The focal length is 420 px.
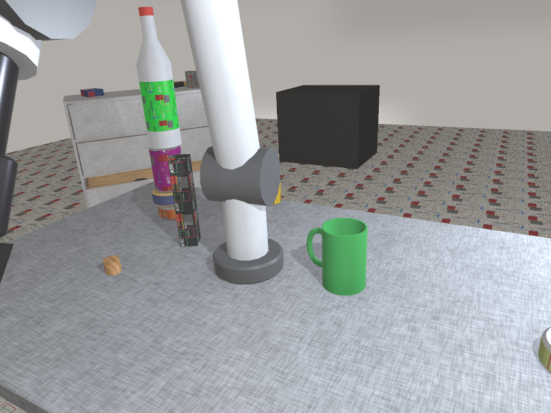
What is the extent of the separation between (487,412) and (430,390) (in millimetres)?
62

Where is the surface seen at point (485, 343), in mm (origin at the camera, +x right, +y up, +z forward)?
(288, -188, 577)

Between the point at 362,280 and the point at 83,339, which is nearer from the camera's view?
the point at 83,339

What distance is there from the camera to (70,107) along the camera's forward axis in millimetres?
1764

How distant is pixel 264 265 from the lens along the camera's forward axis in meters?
0.743

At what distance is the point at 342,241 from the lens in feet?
2.185

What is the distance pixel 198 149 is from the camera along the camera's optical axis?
205.0 centimetres

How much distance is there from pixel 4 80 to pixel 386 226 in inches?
31.05

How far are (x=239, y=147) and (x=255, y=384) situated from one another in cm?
34.9

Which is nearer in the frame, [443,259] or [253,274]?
[253,274]

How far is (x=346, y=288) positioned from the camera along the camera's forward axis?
0.696 metres

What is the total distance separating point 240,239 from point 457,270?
394 mm

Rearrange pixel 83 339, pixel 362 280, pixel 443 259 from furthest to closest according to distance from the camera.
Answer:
pixel 443 259, pixel 362 280, pixel 83 339

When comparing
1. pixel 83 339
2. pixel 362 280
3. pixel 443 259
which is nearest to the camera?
pixel 83 339

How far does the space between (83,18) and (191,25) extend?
25.0 centimetres

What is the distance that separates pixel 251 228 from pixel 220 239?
8.11 inches

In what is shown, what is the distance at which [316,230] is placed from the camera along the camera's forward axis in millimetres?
728

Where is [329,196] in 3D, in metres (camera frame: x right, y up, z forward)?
(0.373, 0.069, 2.906)

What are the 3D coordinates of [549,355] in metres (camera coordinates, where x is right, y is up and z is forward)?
(0.336, -0.183, 0.517)

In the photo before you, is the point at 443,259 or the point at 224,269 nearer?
the point at 224,269

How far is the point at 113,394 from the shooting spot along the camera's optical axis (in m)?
0.525

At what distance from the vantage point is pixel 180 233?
0.891 m

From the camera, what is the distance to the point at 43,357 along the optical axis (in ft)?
1.956
